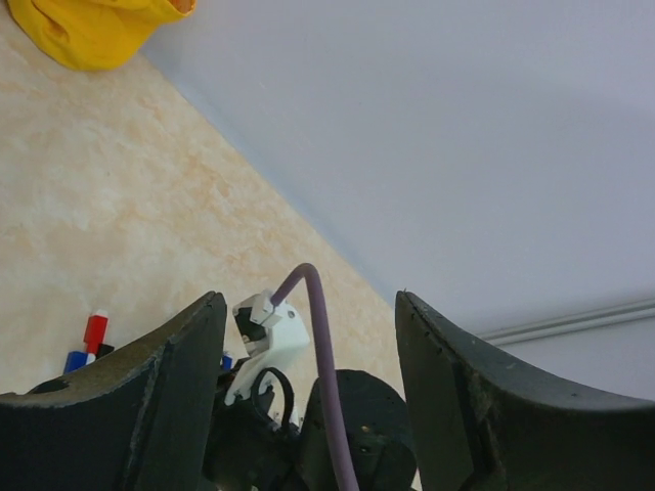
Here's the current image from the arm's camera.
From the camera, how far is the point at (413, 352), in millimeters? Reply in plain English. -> Along the camera's viewing axis, the point at (413, 352) is 123 mm out.
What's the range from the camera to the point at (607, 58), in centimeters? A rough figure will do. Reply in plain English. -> From where the picture was taken, the point at (607, 58) is about 52 cm away.
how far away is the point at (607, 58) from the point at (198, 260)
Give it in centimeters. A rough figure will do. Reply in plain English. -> The estimated distance from the point at (607, 58) to the point at (198, 260) is 53 cm.
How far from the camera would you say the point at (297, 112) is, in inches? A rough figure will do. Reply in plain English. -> The camera sees the point at (297, 112) at a depth of 24 in.
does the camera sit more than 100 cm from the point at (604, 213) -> No.
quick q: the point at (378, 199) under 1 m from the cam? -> Yes.
